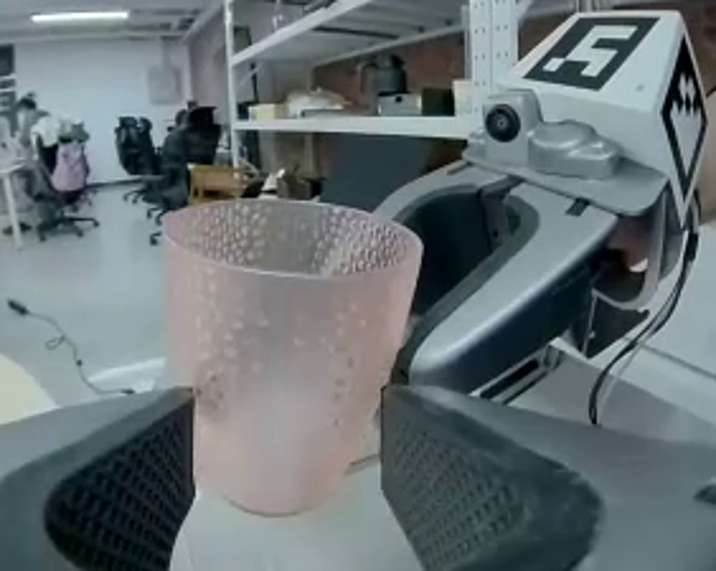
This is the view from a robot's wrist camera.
[request] Which one is more distant from the lens: the point at (600, 145) or the cup at (290, 348)?
[A] the point at (600, 145)
[B] the cup at (290, 348)
[reply] A
[request] Compute the norm of the vector from the cup at (290, 348) to the point at (618, 282).
[A] 15.1 cm
[B] 30.0 cm
[C] 59.6 cm
[reply] A
[request] How far off is the point at (247, 224) from the point at (407, 214)?
[A] 9.4 cm
[B] 5.0 cm
[reply] A
[request] The point at (300, 323) is how far from the point at (227, 318)?
[A] 3.9 cm
[B] 1.8 cm
[reply] B
[request] depth of the point at (247, 224)
[A] 23.7 cm
[B] 12.4 cm
[reply] B
[request] Between the point at (493, 54) and the point at (407, 214), which is at greater depth?
[A] the point at (407, 214)
[B] the point at (493, 54)
[reply] B
[request] which is deeper the point at (618, 282) or the point at (227, 318)
[A] the point at (618, 282)
[B] the point at (227, 318)
[reply] A
